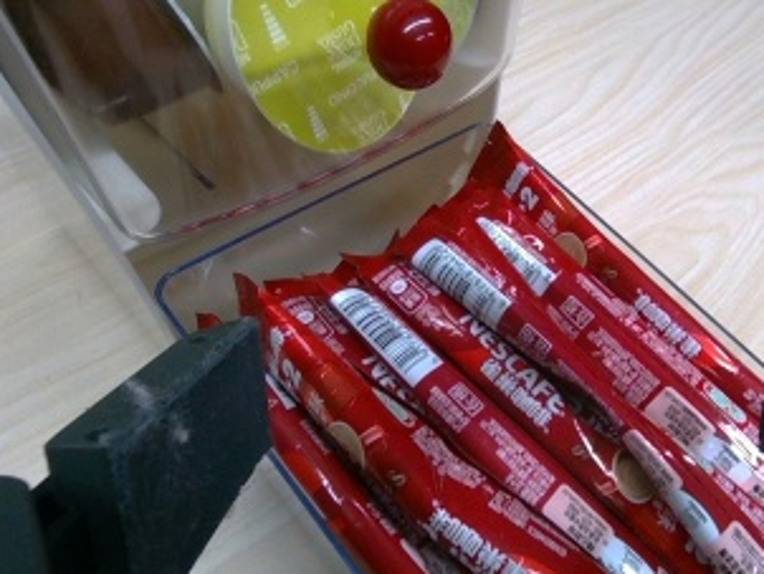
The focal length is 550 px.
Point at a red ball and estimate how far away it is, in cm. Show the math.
Location: (411, 39)
Edges: (368, 45), (451, 45)
Span in pixels = 451 - 368 = 83 px
Actual span ~ 1.6 cm
Depth = focal length * actual span / span in pixels = 550 * 1.6 / 83 = 10.6 cm
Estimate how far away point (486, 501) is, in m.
0.124
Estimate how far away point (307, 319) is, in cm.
15.5
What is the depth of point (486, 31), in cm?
15.7
